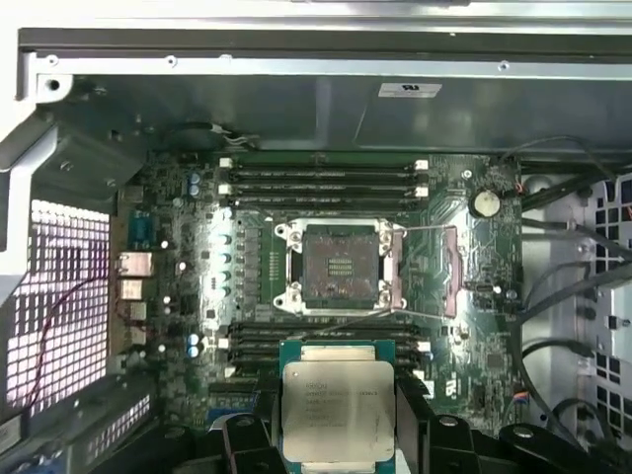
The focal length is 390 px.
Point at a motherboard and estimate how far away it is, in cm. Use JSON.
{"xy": [267, 247], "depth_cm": 30.7}
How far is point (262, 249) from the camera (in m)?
0.307
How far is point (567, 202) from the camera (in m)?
0.323
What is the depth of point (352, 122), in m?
0.248
